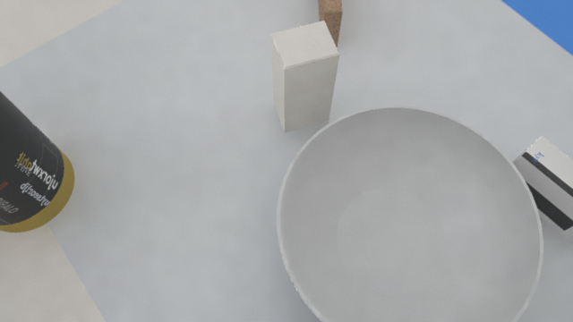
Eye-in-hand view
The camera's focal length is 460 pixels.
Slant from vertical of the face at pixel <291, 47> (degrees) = 90
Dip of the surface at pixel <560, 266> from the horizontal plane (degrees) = 0
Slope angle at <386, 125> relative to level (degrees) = 67
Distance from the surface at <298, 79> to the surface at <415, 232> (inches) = 4.4
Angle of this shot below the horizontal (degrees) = 65
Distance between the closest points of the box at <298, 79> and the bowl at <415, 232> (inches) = 0.8
